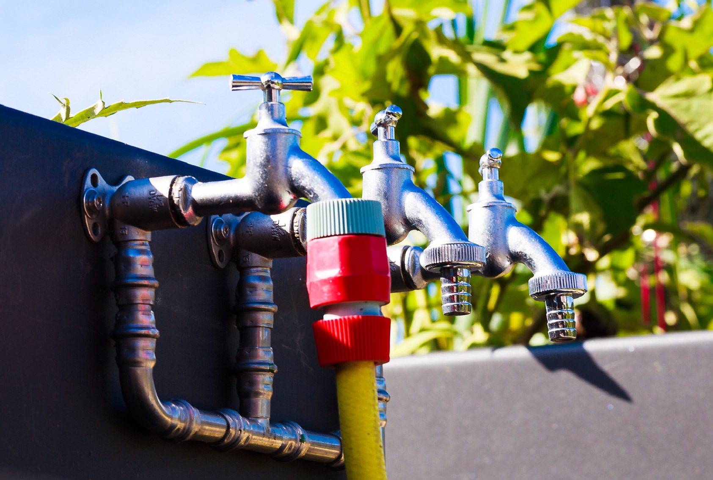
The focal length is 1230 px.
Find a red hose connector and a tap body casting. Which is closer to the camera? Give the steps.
Red hose connector: at (348, 280), depth: about 55.1 cm
Tap body casting: at (418, 218), depth: about 65.5 cm
Comparison: 55.1 < 65.5
Closer: red hose connector
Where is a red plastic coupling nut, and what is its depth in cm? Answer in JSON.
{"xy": [347, 270], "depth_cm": 55.1}
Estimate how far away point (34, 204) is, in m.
0.593
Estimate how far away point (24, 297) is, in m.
0.579
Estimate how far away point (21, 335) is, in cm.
57.4
